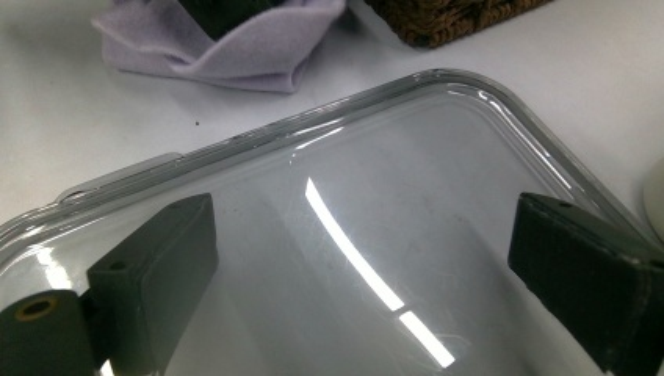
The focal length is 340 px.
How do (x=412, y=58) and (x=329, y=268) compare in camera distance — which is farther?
(x=412, y=58)

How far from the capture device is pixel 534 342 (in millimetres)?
95

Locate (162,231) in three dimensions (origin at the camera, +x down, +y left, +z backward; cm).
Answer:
(0.9, 3.5, -6.9)

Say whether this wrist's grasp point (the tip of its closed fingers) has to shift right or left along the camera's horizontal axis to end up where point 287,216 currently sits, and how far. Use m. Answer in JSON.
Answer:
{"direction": "left", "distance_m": 0.024}

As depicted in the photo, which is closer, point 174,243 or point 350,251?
point 174,243

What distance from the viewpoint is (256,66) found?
0.418 ft

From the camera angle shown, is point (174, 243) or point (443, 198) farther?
point (443, 198)

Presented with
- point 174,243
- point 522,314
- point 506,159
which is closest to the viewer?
point 174,243

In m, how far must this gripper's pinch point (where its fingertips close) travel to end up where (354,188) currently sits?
0.009

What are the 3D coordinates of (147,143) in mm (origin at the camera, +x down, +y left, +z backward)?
(-17, 70, -129)

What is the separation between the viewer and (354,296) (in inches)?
3.99

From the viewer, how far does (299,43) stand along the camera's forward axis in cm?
12.4

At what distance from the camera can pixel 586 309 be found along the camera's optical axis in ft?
0.219

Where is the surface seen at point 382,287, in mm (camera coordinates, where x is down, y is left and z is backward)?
(30, -15, -102)

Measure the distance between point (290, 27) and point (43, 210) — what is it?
4.09 inches

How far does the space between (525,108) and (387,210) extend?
72mm

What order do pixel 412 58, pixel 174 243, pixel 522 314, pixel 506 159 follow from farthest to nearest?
pixel 412 58, pixel 506 159, pixel 522 314, pixel 174 243

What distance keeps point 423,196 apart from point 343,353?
0.056m

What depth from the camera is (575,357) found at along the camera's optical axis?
9.3 centimetres

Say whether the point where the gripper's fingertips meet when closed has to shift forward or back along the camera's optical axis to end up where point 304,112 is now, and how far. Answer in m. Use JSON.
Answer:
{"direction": "forward", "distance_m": 0.022}

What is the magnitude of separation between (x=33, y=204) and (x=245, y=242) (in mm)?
77

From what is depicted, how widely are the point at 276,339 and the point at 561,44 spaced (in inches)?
6.71

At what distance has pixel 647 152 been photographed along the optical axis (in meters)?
0.125

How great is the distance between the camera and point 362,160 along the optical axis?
0.124 metres

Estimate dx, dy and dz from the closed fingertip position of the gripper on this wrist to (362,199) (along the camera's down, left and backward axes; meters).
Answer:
(-0.002, -0.002, -0.004)

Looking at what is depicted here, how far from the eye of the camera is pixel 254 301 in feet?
0.331

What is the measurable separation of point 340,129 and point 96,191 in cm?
8.9
